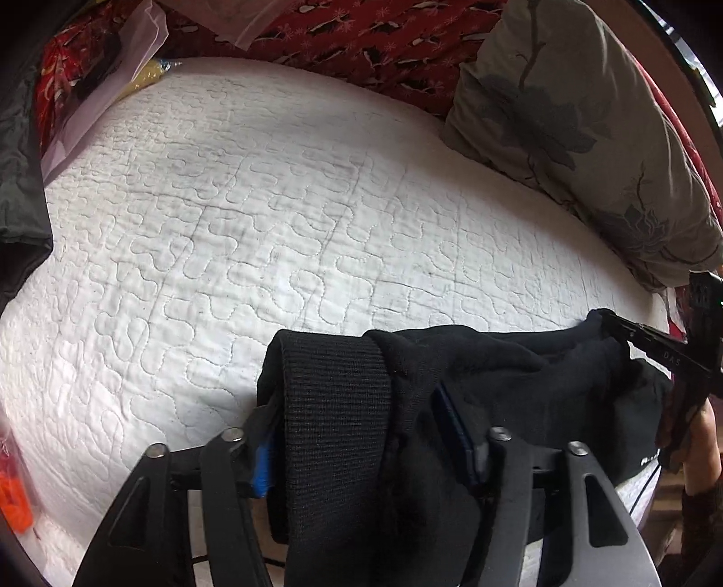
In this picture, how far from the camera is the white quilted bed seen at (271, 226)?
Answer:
18.2cm.
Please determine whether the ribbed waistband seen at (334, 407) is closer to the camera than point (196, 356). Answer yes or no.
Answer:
Yes.
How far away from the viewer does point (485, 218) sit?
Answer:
26.6cm.
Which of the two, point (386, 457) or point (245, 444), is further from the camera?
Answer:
Point (386, 457).
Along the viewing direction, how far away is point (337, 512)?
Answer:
8.2cm.
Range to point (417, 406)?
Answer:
9.8cm.
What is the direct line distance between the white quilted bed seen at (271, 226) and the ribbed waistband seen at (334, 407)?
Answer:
14.1cm.
